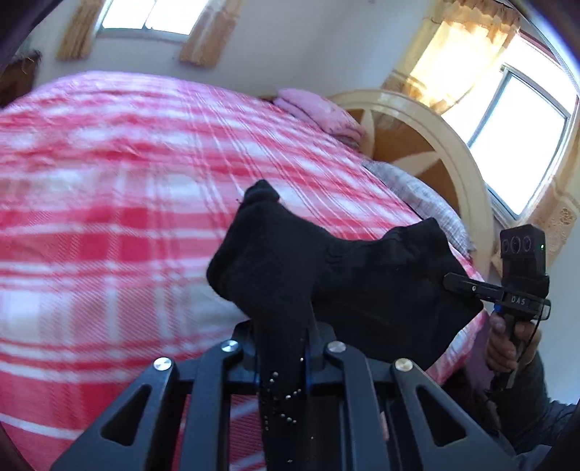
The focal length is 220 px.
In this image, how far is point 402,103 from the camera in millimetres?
1065

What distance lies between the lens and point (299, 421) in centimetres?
8.0

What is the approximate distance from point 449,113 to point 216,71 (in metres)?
1.970

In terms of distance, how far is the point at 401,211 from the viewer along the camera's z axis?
2.221 ft

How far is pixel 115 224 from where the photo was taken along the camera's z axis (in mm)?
165

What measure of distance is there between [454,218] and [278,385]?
985mm

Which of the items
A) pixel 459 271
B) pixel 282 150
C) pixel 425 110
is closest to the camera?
pixel 459 271

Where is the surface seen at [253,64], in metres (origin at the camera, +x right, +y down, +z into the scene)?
(-0.289, -1.805, 1.628)

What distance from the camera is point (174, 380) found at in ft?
0.203

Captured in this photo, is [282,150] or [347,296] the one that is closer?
[347,296]

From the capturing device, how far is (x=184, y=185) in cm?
25.8

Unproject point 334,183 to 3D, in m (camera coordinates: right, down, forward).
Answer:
(0.127, -0.157, 0.527)

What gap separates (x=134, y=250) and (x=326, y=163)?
2.017ft

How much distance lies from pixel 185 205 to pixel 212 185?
0.219 feet

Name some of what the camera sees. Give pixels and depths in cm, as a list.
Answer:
- arched headboard (428,123): 95.7 cm
- folded pink blanket (319,112): 112.4 cm
- black pants (362,286): 16.4 cm
- grey pillow (424,199): 78.6 cm

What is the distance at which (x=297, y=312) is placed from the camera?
0.100m

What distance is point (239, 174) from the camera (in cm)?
34.0

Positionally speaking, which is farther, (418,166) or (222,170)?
(418,166)
